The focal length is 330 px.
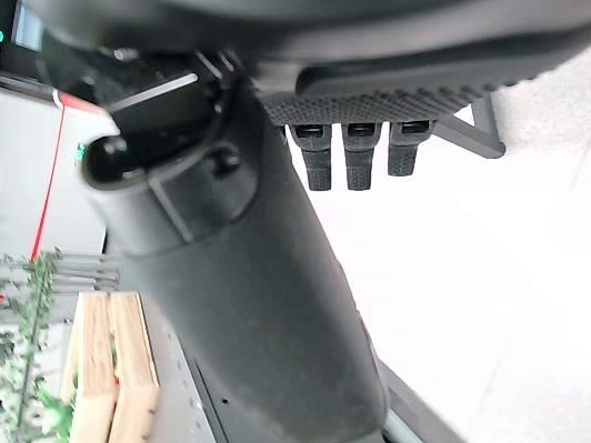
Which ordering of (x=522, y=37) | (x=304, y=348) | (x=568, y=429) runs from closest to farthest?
(x=522, y=37) → (x=304, y=348) → (x=568, y=429)

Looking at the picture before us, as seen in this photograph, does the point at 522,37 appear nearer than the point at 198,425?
Yes

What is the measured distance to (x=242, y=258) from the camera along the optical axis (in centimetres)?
5.8

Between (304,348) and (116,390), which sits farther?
(116,390)

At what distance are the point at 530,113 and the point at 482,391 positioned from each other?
0.447 m

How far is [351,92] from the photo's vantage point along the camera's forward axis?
6.4 cm

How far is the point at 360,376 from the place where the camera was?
0.079 metres

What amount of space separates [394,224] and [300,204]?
68.1cm

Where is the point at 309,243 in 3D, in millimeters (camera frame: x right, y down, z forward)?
(3, 4, 66)

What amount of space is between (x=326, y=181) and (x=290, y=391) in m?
0.106

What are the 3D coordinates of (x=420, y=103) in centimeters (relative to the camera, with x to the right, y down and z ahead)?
(2.7, -2.6, 7.2)

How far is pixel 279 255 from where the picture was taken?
6.1 cm

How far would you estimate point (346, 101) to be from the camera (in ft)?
0.240

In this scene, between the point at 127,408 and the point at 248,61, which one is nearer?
the point at 248,61

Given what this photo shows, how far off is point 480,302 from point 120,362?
0.697 meters

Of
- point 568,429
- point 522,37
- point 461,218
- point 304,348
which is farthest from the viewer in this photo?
point 461,218

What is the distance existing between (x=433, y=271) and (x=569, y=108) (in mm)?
332

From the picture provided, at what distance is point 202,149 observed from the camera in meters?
0.051

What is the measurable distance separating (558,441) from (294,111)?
59.4 cm

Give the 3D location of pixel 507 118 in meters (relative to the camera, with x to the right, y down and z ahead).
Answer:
(0.353, -0.173, 0.538)

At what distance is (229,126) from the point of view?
5.3 cm

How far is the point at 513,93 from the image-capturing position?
53.4cm

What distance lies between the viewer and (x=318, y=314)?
6.9 centimetres
